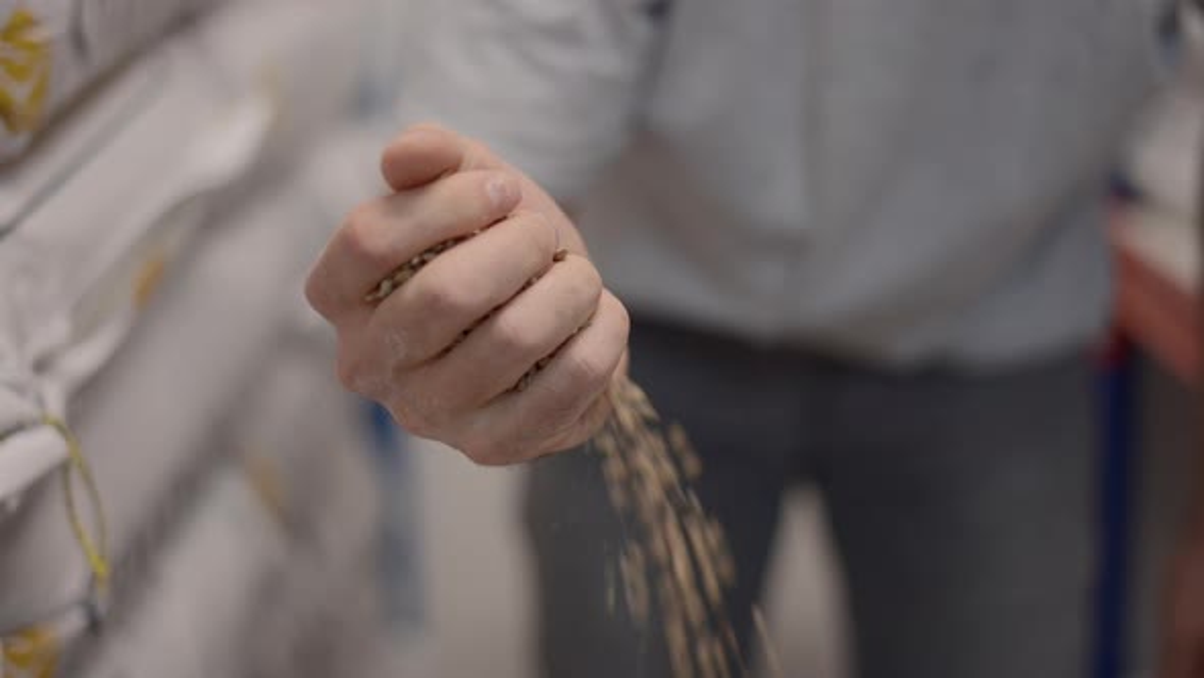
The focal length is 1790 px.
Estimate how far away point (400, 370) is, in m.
0.653
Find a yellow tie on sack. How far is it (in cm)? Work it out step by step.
Location: (74, 517)
Edges: (58, 417), (105, 589)
Apparent size = √((105 − 58)² + (589 − 417)²) = 178 px
True size ≈ 7.5 cm
Depth = focal length × true size / apparent size = 1790 × 7.5 / 178 = 75.4 cm
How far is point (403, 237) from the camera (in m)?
0.627
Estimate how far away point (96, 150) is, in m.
0.860
